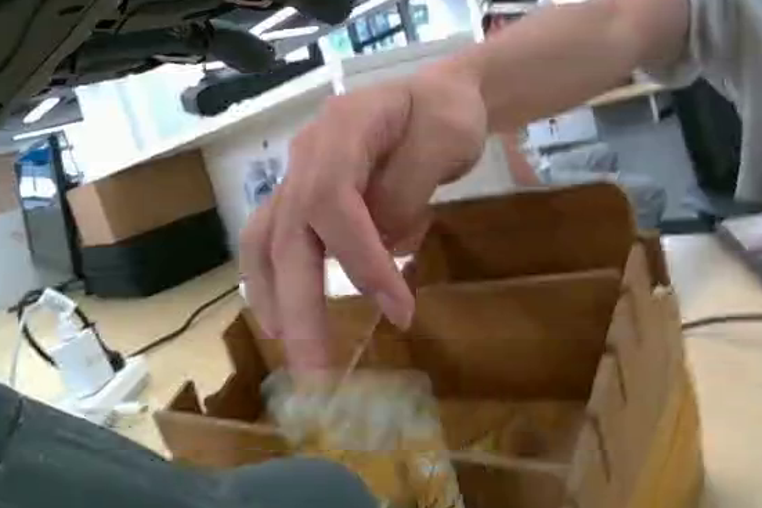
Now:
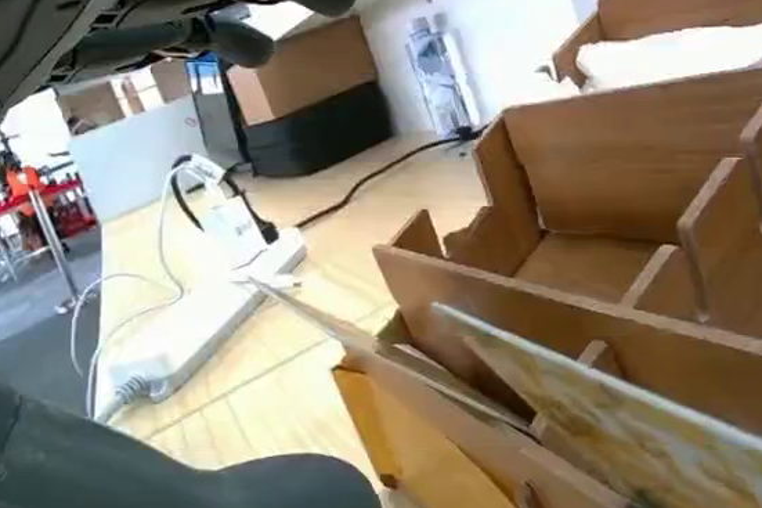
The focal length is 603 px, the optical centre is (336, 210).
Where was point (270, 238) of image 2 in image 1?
[117, 367]
